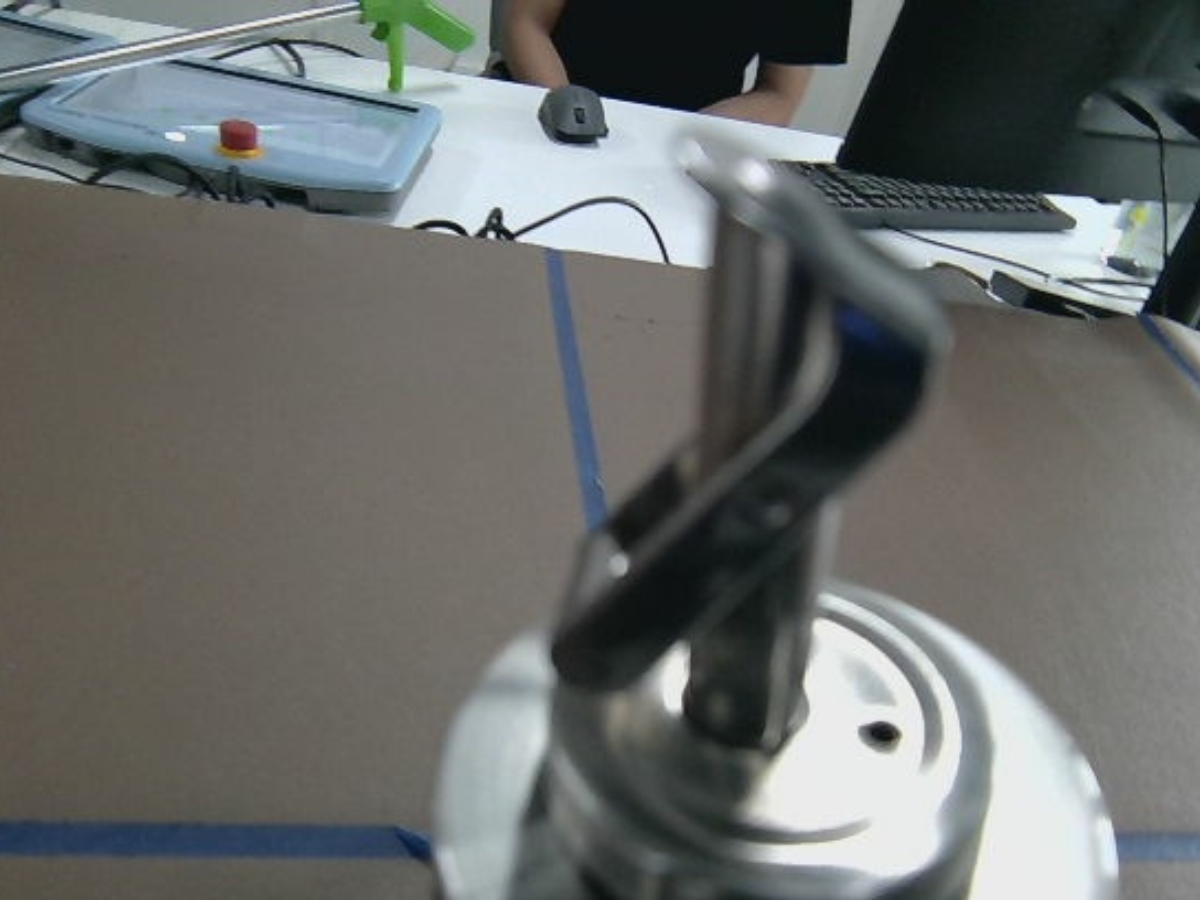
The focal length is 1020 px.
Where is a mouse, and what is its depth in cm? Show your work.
Location: (570, 111)
Endpoints: (539, 113), (603, 113)
Size in the image = 603 - 539 = 64 px
Actual size ≈ 6.8 cm
Depth = focal length · actual size / size in the image = 1020 · 6.8 / 64 = 108.4 cm
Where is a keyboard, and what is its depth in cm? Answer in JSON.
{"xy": [868, 199], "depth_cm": 105.2}
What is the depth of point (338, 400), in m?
0.435
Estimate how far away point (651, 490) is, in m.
0.140
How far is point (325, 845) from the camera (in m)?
0.270
